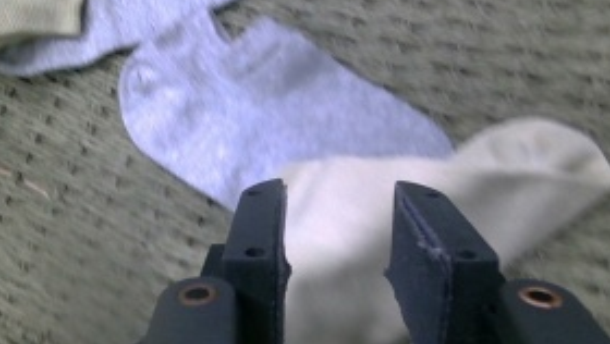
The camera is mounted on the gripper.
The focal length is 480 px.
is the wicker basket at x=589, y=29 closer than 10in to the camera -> yes
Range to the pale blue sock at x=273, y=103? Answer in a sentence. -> Seen from the camera, the pale blue sock at x=273, y=103 lies at a depth of 8.2in.
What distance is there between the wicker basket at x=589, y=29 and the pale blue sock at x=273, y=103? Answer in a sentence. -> As the crow flies, the wicker basket at x=589, y=29 to the pale blue sock at x=273, y=103 is 5.1in.
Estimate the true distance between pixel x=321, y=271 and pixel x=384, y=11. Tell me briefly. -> The Euclidean distance from pixel x=321, y=271 to pixel x=384, y=11 measures 4.6in.
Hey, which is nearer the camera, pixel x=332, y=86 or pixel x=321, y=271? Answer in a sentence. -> Comparing pixel x=332, y=86 and pixel x=321, y=271, the smaller distance from the camera belongs to pixel x=321, y=271.
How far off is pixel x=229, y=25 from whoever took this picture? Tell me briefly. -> The camera's distance to pixel x=229, y=25 comes out to 8.9in.
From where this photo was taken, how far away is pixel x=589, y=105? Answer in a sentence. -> From where the picture was taken, pixel x=589, y=105 is about 7.2in away.
